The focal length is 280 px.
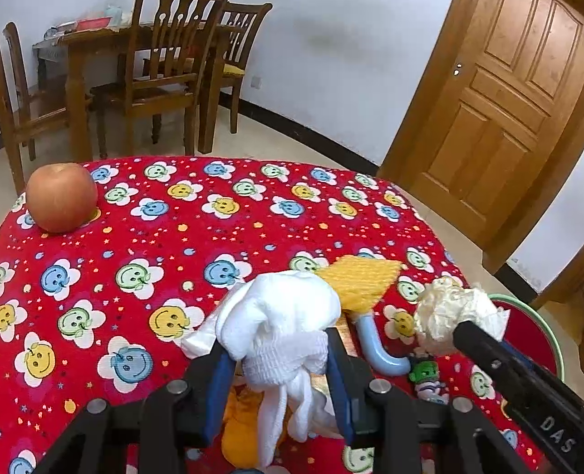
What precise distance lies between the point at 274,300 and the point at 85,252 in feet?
0.63

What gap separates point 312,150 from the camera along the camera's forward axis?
73.09 inches

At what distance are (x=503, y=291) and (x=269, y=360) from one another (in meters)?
1.81

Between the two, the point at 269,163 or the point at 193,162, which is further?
the point at 269,163

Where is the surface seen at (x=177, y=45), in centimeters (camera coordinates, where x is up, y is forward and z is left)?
(75.7, 82.6, 42.7)

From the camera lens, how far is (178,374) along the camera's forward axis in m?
0.15

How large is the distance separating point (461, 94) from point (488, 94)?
181 mm

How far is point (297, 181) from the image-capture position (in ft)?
1.16

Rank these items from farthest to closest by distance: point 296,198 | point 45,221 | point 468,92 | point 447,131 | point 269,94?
point 269,94 → point 447,131 → point 468,92 → point 296,198 → point 45,221

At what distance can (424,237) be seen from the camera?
34.5 centimetres

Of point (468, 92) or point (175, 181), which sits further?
point (468, 92)

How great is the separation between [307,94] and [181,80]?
0.97 meters

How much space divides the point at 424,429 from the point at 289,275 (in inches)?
3.22

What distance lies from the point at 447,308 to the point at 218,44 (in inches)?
54.86

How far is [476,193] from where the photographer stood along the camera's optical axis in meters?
1.49

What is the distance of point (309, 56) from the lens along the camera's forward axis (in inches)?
61.58

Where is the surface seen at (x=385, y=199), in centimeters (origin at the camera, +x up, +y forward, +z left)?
(5.6, 39.0, -13.7)

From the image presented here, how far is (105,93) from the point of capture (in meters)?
0.88

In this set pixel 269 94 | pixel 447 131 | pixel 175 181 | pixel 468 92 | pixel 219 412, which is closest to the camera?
pixel 219 412

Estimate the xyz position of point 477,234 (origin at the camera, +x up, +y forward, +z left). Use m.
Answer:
(0.048, 1.568, -1.233)

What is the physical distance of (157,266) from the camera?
8.03 inches

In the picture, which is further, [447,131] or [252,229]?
[447,131]

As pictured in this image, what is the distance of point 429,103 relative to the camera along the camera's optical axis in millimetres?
1377
